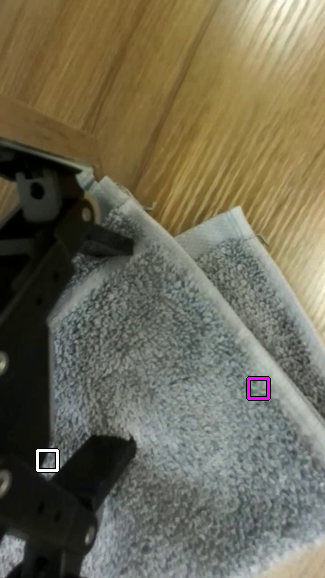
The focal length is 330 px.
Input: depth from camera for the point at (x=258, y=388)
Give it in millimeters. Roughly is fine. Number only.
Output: 146
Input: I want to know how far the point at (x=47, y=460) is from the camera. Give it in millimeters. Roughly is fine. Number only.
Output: 164
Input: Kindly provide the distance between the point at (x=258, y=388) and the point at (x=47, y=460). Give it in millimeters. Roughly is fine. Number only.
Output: 109
